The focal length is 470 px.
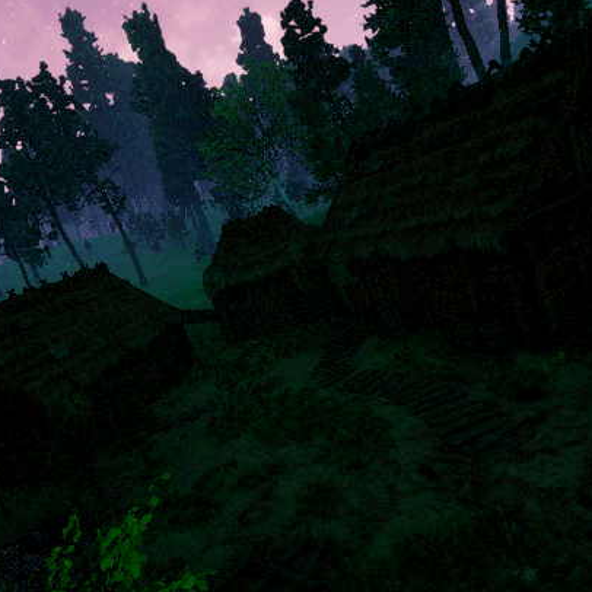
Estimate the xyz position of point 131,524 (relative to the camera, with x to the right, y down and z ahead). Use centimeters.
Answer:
(-116, 160, 308)

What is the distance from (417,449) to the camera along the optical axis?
36.4 feet

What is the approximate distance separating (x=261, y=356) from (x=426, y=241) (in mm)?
10420

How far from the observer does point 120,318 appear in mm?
24955

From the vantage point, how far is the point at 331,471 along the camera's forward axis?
11.2 metres

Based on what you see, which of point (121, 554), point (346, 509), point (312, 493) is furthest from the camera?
point (312, 493)

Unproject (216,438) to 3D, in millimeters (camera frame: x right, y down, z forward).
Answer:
(-2895, 5088, 16223)

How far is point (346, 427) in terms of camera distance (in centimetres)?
1310

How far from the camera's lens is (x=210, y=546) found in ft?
32.7

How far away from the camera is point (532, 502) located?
27.3 ft

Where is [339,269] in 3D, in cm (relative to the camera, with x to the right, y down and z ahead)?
(192, -127, 2293)

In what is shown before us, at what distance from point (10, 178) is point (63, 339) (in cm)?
5168

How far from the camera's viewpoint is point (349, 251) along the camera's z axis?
21016 mm

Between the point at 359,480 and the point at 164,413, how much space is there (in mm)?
13671

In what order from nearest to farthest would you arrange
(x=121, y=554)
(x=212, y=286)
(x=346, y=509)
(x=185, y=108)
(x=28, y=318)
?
(x=121, y=554), (x=346, y=509), (x=28, y=318), (x=212, y=286), (x=185, y=108)

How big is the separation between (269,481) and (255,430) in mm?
3691

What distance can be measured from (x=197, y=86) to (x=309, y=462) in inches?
3052

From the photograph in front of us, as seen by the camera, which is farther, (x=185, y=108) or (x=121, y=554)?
(x=185, y=108)

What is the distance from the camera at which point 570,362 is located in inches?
508

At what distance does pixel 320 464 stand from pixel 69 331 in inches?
622

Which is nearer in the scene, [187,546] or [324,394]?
[187,546]

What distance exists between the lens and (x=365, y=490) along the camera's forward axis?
1022cm

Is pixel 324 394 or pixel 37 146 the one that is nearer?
pixel 324 394
